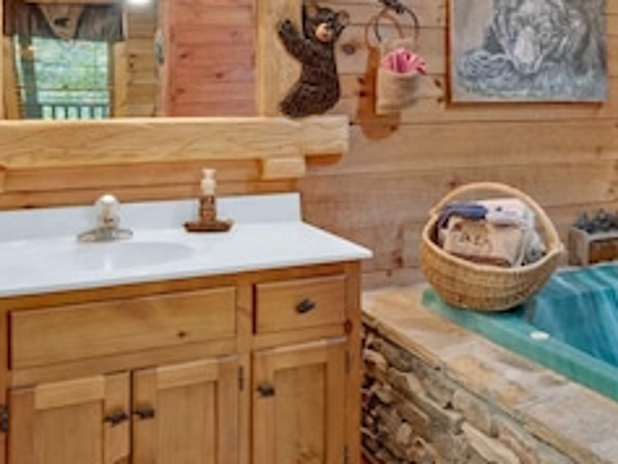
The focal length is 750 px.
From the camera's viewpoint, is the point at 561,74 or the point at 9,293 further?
the point at 561,74

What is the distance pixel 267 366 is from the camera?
2.14 metres

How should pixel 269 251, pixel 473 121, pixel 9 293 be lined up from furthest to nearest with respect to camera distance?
1. pixel 473 121
2. pixel 269 251
3. pixel 9 293

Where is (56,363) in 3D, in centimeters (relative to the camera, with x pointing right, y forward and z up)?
(-60, 194, -30)

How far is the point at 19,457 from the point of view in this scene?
1.95m

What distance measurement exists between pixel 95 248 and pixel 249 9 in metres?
0.90

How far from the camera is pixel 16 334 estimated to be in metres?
1.90

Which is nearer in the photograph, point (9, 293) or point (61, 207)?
point (9, 293)

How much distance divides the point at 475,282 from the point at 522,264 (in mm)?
158

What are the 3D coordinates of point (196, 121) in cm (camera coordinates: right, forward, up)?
(-35, 240, 36)

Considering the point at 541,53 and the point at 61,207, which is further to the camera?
the point at 541,53

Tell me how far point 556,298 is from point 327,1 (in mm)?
1267

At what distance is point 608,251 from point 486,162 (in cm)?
63

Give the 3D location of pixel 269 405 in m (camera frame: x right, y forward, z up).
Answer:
(-0.10, 2.16, -0.46)

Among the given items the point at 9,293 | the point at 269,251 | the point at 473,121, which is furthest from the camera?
the point at 473,121

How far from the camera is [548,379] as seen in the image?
1891 millimetres

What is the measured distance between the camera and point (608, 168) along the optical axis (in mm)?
3058

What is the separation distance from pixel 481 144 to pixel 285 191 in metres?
0.81

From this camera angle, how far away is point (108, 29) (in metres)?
2.31

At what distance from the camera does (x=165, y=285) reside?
2007 mm

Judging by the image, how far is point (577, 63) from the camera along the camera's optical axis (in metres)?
2.91

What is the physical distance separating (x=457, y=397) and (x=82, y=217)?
123cm

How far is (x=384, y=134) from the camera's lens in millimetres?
2717
